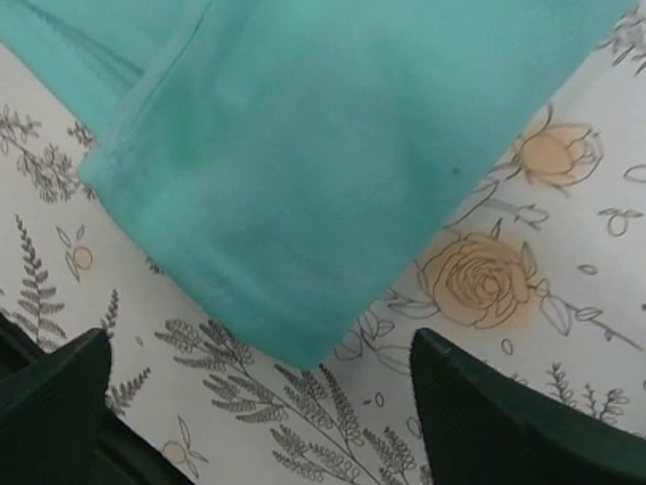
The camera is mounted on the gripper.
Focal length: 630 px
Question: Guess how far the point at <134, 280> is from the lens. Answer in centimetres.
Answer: Maybe 19.8cm.

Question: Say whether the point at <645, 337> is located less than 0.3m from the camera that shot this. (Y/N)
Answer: Y

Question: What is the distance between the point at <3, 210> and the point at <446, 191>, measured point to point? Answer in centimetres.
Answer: It comes to 14.5cm.

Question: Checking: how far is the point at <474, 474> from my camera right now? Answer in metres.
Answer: Depth: 0.107m.

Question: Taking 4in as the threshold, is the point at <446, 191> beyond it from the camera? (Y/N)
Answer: Y

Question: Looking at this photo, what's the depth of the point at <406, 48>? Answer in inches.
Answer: Somewhere near 6.5in.

